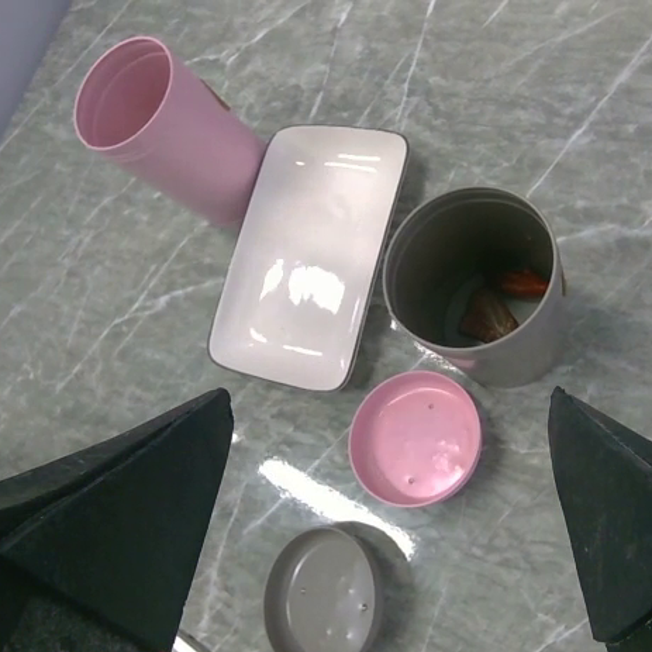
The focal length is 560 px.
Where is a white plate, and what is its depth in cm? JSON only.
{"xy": [303, 266], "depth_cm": 52.9}
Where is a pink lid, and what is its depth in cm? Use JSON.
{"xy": [416, 425], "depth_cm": 47.0}
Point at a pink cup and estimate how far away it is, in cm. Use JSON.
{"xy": [178, 151], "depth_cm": 47.3}
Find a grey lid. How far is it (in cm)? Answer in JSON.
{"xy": [321, 592], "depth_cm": 46.6}
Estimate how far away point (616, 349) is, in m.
0.439
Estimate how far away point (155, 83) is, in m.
0.511
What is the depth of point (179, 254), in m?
0.603
